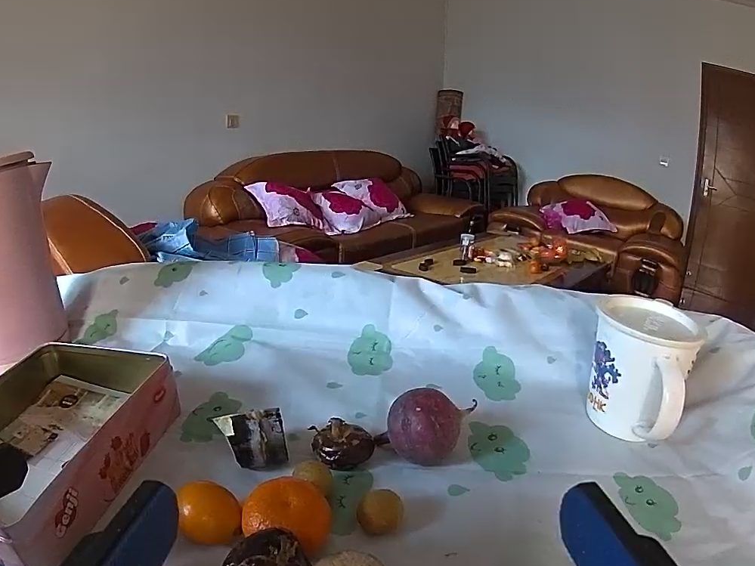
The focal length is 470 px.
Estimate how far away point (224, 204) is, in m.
2.490
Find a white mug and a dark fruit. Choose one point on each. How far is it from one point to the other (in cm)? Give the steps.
White mug: pixel (649, 344), depth ~ 28.7 cm
Dark fruit: pixel (422, 419), depth ~ 28.9 cm
Offset in the image plane ~ 17.3 cm
Depth offset = 28.9 - 28.7 = 0.2 cm
Straight-line distance = sqrt(offset in the image plane**2 + depth offset**2) = sqrt(17.3**2 + 0.2**2) = 17.3 cm
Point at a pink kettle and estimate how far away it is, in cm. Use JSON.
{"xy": [7, 310], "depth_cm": 37.9}
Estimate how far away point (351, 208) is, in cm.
281.7
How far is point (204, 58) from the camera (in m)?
2.380
